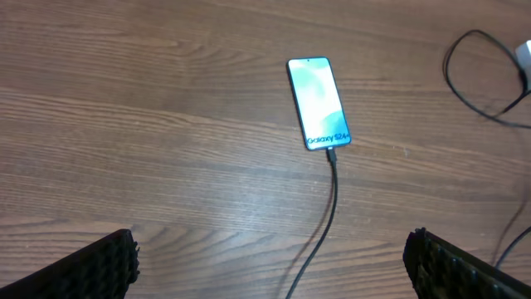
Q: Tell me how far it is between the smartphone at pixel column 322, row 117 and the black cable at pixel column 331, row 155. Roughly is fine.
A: 6 centimeters
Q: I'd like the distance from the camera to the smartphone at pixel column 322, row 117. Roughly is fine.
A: 43 centimeters
